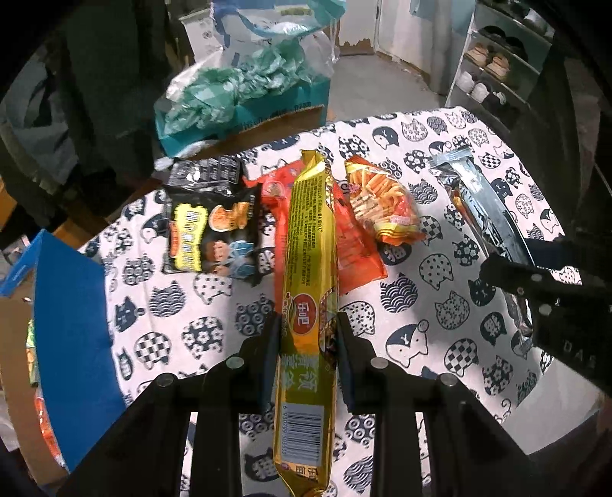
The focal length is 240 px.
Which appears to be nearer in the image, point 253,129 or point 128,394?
point 128,394

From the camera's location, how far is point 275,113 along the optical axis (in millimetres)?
387

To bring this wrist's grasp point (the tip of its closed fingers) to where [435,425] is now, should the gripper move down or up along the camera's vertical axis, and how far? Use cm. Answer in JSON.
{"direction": "down", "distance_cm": 1.9}

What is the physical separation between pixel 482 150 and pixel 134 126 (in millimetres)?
569

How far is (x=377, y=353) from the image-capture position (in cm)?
19.1

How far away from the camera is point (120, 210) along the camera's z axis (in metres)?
0.578

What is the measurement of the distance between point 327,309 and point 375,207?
0.118 m

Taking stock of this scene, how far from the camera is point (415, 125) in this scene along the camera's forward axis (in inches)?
10.74

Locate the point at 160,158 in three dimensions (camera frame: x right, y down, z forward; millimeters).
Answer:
(-279, -192, 362)

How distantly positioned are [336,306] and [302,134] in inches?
8.96

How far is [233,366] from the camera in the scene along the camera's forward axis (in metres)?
0.078

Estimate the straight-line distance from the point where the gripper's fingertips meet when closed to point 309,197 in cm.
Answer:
7.4

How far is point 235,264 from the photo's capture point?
195 millimetres

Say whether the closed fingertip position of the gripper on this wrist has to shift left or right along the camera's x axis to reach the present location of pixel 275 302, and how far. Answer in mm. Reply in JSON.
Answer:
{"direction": "left", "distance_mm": 25}

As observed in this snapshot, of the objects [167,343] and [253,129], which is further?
[253,129]

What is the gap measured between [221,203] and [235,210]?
18mm

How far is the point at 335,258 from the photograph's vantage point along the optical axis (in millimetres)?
132

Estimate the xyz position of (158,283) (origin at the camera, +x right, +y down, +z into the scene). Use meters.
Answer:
(-0.151, 0.026, 0.207)

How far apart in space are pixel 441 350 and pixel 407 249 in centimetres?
10.9

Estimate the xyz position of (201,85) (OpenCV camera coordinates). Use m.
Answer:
(-0.175, -0.290, 0.288)

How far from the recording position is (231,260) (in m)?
0.192

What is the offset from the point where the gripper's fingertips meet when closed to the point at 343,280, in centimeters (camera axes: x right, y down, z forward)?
(3.3, -1.6, 6.7)

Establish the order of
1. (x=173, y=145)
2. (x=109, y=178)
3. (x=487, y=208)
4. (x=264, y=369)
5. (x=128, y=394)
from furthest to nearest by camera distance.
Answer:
1. (x=109, y=178)
2. (x=173, y=145)
3. (x=128, y=394)
4. (x=487, y=208)
5. (x=264, y=369)

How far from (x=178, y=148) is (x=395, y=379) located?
17.48 inches

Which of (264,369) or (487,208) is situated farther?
(487,208)

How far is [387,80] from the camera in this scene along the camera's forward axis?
1.033 m

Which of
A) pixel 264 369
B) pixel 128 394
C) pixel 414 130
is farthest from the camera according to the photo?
pixel 414 130
